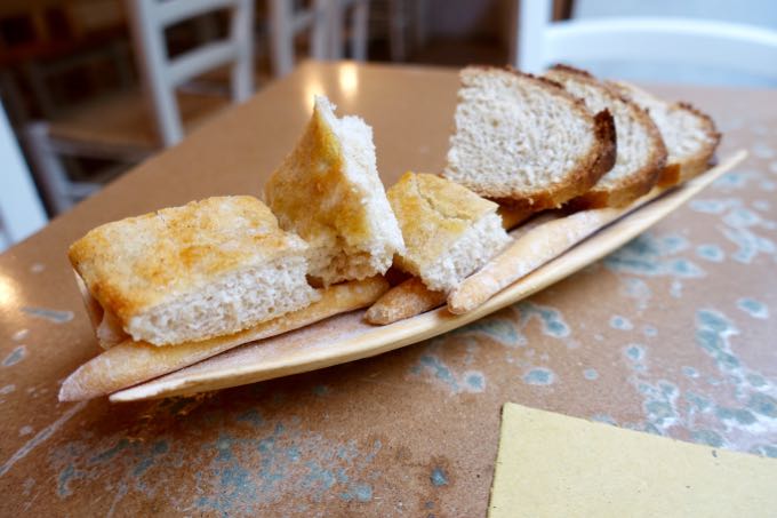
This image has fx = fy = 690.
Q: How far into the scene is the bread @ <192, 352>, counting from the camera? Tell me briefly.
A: Relative to the camera, the bread @ <192, 352> sits at a depth of 27.5 cm.
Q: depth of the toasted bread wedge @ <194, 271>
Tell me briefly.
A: In camera coordinates, the toasted bread wedge @ <194, 271> has a depth of 27.0 cm.
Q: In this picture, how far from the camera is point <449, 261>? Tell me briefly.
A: In camera coordinates, point <449, 261> has a depth of 30.2 cm.
